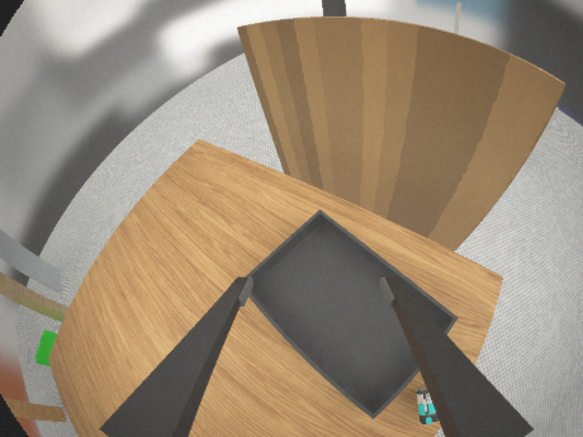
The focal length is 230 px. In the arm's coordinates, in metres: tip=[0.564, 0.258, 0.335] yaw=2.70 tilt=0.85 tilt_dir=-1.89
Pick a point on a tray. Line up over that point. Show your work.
Tray: at (341, 312)
Where the gripper would land if lowered vertically: (336, 322)
Offset right in the image ≈ 0.008 m
Offset up in the image ≈ 0.018 m
Image right, in the arm's axes = (cos(yaw), sin(yaw)) = (cos(2.70), sin(2.70)) = (-0.904, 0.427)
Image up, in the arm's axes = (-sin(yaw), cos(yaw)) = (-0.427, -0.904)
Move = offset right × image right + offset up × image up = 0.008 × (-0.904, 0.427) + 0.018 × (-0.427, -0.904) = (-0.015, -0.013) m
Target = tip + move = (0.564, 0.258) + (-0.015, -0.013) = (0.549, 0.245) m
Distance to move = √((-0.015)² + (-0.013)²) = 0.01985 m
Lined up to begin with (within 0.02 m)? 0.01985 < 0.02, so yes
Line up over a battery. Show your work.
Battery: at (426, 407)
Where the gripper would land if lowered vertically: (336, 322)
Offset right in the image ≈ 0.132 m
Offset up in the image ≈ -0.152 m
Image right, in the arm's axes = (cos(yaw), sin(yaw)) = (cos(2.70), sin(2.70)) = (-0.904, 0.427)
Image up, in the arm's axes = (-sin(yaw), cos(yaw)) = (-0.427, -0.904)
Move = offset right × image right + offset up × image up = 0.132 × (-0.904, 0.427) + (-0.152) × (-0.427, -0.904) = (-0.054, 0.194) m
Target = tip + move = (0.564, 0.258) + (-0.054, 0.194) = (0.510, 0.452) m
Distance to move = √((-0.054)² + 0.194²) = 0.201 m
Lined up to begin with (within 0.02 m)? 0.201 ≥ 0.02, so no
